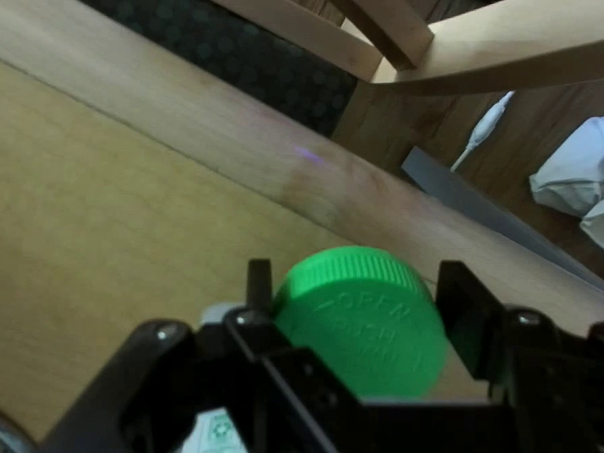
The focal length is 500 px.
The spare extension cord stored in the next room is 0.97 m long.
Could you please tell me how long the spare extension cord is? 0.97 m
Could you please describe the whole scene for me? A black gripper reaches in from the bottom of the view, with a round green cap between its fingers and a pale wooden tabletop beneath. Beyond the table's edge there is a dark wood floor with a white cable and a crumpled white item. Part of a light wooden piece of furniture and a dark patterned surface are also visible near the top.
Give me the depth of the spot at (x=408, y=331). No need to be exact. 16 cm.
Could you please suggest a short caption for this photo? Gripper at a bottle cap
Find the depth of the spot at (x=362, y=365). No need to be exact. 16 cm.
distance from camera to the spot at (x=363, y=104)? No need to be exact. 96 cm.
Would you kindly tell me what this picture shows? A black robotic gripper is positioned around a green ridged cap above a light wooden surface.
